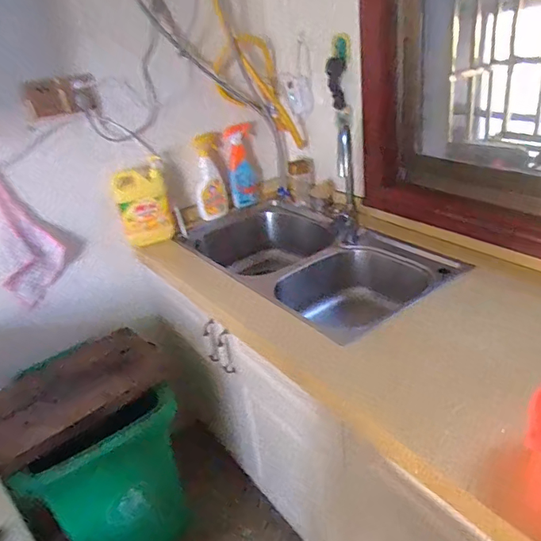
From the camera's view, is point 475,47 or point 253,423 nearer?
point 253,423

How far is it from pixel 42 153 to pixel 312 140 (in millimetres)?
790

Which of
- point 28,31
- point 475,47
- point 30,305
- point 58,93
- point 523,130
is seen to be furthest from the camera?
point 523,130

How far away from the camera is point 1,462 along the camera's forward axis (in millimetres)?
1161

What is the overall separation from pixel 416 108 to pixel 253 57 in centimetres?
50.2

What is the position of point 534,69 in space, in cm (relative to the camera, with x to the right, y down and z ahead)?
(89.3, -68.1, 159.3)

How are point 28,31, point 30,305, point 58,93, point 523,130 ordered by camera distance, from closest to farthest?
1. point 28,31
2. point 58,93
3. point 30,305
4. point 523,130

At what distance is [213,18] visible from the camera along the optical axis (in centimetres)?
131.4

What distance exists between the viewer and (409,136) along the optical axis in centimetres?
132.1

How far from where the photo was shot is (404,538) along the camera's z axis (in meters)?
0.89

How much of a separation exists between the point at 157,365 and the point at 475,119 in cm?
136.0

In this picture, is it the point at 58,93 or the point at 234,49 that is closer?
the point at 58,93

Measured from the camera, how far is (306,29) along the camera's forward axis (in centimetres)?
137.4

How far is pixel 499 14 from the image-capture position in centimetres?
152.1

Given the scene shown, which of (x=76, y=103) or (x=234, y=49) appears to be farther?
(x=234, y=49)

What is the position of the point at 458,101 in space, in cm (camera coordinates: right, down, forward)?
(64.0, -57.5, 159.7)

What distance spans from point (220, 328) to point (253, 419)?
11.58 inches

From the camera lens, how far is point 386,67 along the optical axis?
1231 millimetres

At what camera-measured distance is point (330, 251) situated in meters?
1.27

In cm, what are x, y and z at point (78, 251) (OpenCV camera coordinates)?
(-56.5, -5.7, 138.1)

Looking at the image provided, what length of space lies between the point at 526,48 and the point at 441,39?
464 mm

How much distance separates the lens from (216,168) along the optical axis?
1481 mm

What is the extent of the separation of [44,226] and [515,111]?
1.62m
